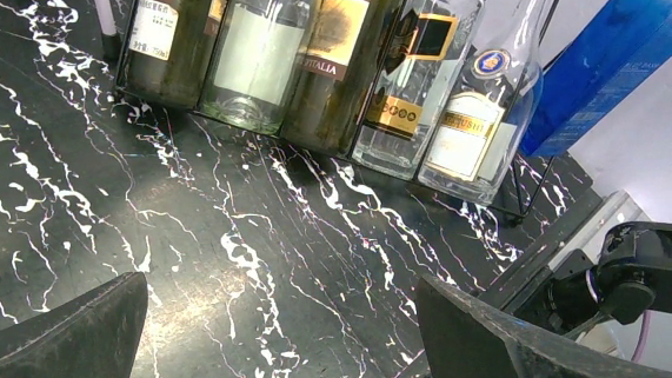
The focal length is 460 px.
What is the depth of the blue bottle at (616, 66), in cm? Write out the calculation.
Physical size ≈ 7.8 cm
Edge pixels: (581, 34), (638, 86)
Apparent size = √((638 − 581)² + (86 − 34)²) = 77 px
Depth = focal length × physical size / apparent size = 460 × 7.8 / 77 = 46.6 cm
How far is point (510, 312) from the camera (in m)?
0.527
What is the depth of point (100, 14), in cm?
44.2
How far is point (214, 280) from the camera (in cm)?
41.4
